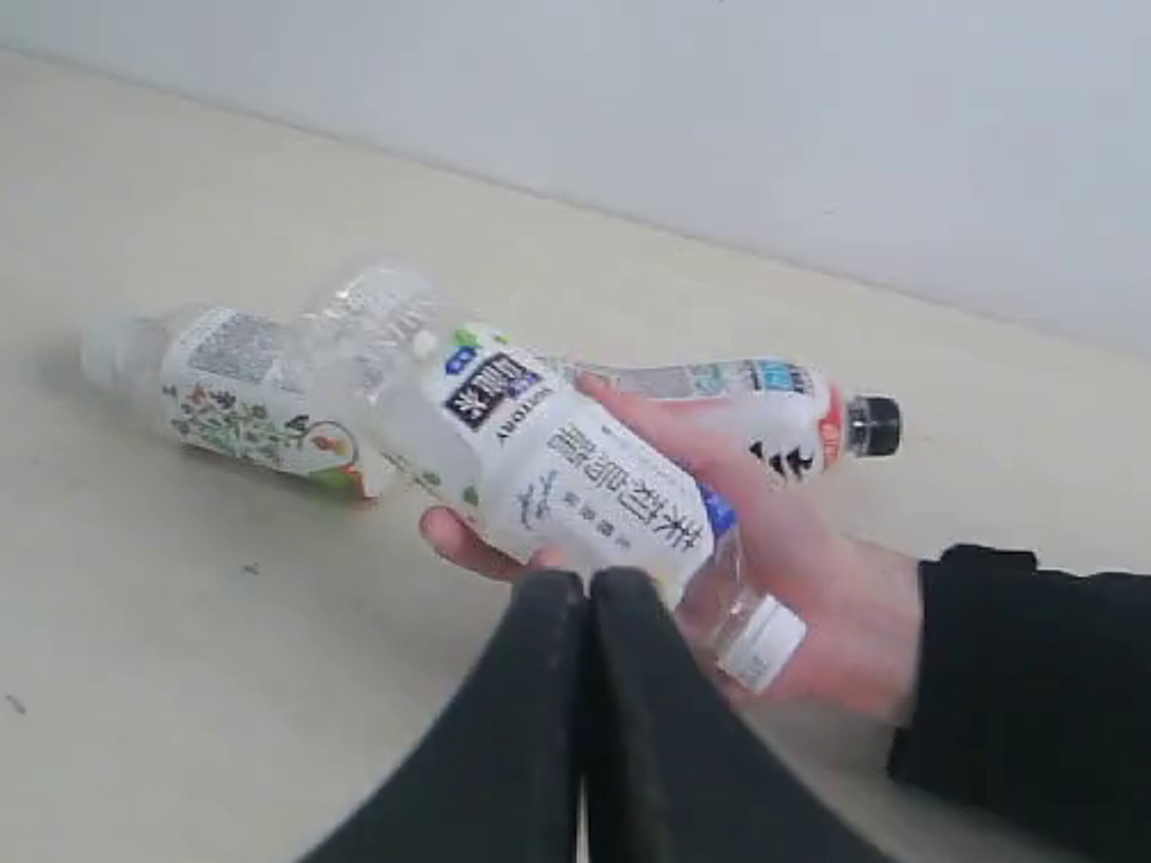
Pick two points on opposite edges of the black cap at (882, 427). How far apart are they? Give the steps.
Actual size ≈ 3.0 cm
Opposite edges: (882, 397), (882, 456)
Apparent size = 456 - 397 = 59 px
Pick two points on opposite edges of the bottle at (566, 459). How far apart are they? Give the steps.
Actual size ≈ 5.1 cm
Opposite edges: (500, 547), (604, 411)
Apparent size = √((604 - 500)² + (547 - 411)²) = 171 px
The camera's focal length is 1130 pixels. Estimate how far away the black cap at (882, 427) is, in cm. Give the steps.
Depth = focal length × actual size / apparent size = 1130 × 3.0 / 59 = 57.5 cm
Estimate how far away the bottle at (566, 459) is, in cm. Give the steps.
Depth = focal length × actual size / apparent size = 1130 × 5.1 / 171 = 33.7 cm
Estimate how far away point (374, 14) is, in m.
0.776
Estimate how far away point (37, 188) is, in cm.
76.5
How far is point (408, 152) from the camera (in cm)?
83.2
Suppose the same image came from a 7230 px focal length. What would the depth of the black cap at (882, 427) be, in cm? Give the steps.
Depth = focal length × actual size / apparent size = 7230 × 3.0 / 59 = 367.6 cm
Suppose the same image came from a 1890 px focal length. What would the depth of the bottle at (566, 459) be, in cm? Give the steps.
Depth = focal length × actual size / apparent size = 1890 × 5.1 / 171 = 56.4 cm
